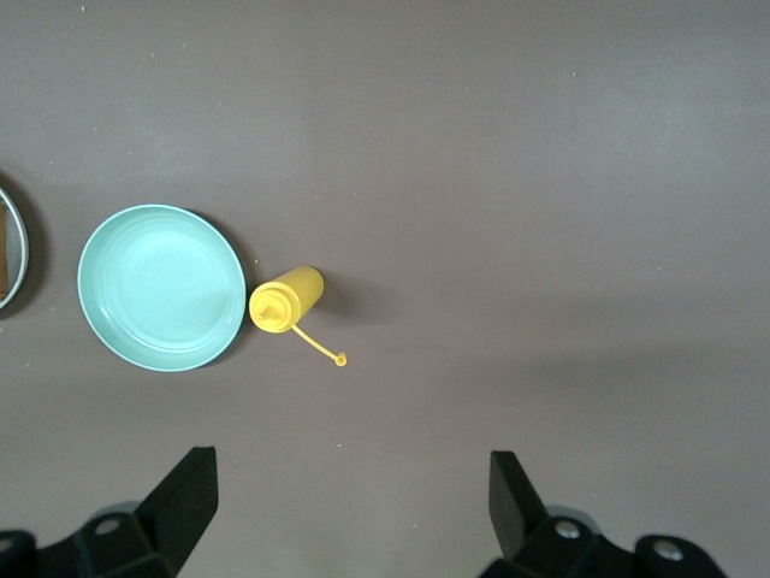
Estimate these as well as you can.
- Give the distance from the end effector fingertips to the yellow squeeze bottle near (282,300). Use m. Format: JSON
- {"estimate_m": 0.263}
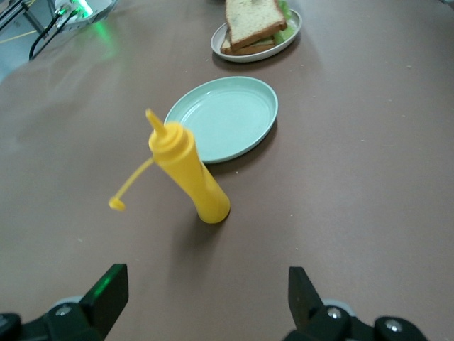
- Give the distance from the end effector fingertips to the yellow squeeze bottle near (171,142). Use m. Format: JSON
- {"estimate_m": 0.133}
